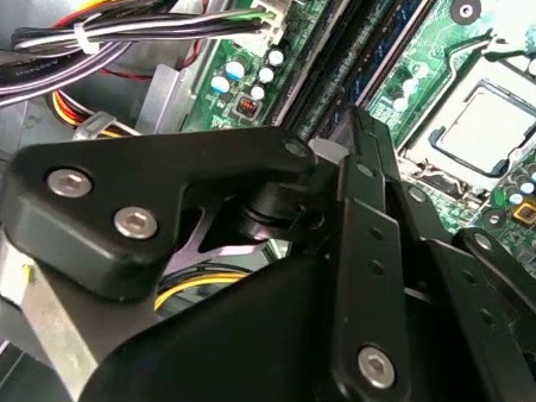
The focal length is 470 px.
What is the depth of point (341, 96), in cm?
19.9
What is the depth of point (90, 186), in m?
0.08
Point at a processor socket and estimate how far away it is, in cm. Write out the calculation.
Location: (496, 112)
Endpoints: (429, 181), (528, 74)
Size in pixels = sqrt((528 - 429)^2 + (181 - 74)^2) = 146 px
Real size: about 6.4 cm
Depth = focal length * real size / size in pixels = 470 * 6.4 / 146 = 20.6 cm
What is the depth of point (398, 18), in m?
0.18
